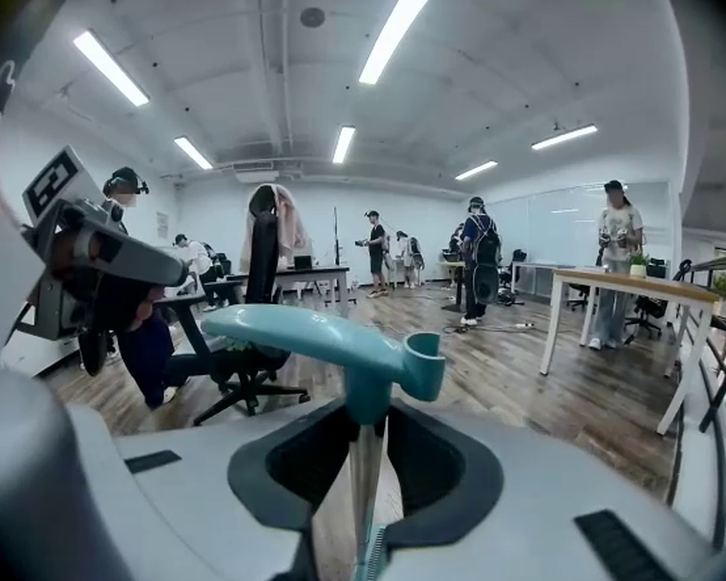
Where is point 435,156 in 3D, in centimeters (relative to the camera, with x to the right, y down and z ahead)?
(195.9, -373.0, 472.5)

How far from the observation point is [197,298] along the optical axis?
595 millimetres

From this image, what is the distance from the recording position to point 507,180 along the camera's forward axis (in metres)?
4.09

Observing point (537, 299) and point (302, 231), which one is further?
point (537, 299)

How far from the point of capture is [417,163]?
493.0cm

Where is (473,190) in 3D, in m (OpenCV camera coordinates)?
(3.375, -3.130, 5.281)

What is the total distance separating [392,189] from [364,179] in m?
1.00

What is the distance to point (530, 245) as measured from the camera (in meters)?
3.73

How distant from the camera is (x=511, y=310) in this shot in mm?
2671

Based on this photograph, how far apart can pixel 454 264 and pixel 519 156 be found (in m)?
3.92

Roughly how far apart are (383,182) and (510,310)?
412.2 centimetres

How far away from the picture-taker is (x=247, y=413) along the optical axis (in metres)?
0.95

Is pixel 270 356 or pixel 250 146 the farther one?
pixel 250 146

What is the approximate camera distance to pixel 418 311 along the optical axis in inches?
115.19

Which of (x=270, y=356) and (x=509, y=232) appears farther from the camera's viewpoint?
(x=509, y=232)

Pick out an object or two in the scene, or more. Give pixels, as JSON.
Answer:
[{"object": "teal long-handled dustpan", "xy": [321, 335]}]

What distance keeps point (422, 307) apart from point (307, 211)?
11.982 feet

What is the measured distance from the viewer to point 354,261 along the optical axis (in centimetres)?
519.4
